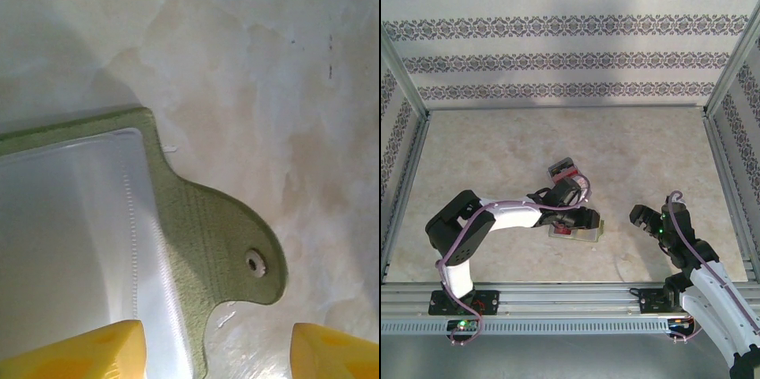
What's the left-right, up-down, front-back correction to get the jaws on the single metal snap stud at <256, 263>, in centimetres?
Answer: Right by 1.2 centimetres, up by 0.7 centimetres, forward by 2.5 centimetres
